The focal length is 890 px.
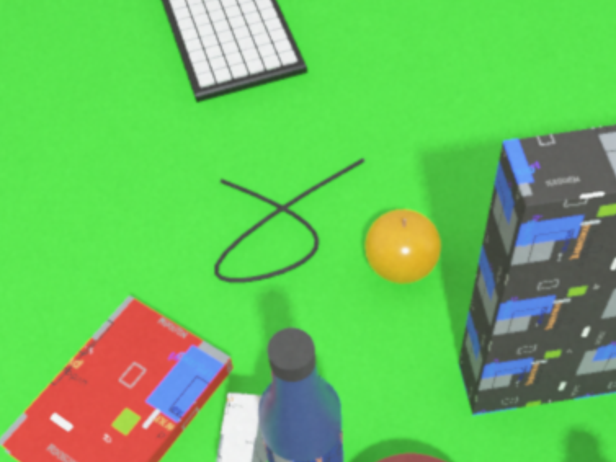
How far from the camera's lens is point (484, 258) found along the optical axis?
64.2cm

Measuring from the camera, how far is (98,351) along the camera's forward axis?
0.797m

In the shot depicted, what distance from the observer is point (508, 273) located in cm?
58.2

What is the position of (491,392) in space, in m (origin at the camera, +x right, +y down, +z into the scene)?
(0.150, 0.133, 0.732)

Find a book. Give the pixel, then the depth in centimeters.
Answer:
[116, 408], 76.3 centimeters

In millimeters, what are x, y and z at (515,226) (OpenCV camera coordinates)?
(127, -3, 551)

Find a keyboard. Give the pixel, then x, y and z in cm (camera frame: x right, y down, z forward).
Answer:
[221, 7], at (-10.3, -26.4, 106.8)

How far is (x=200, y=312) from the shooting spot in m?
0.840

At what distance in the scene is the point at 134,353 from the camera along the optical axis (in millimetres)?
794

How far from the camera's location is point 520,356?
68.5 cm

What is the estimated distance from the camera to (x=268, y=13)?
1052 millimetres

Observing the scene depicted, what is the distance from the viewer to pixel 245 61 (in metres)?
1.010
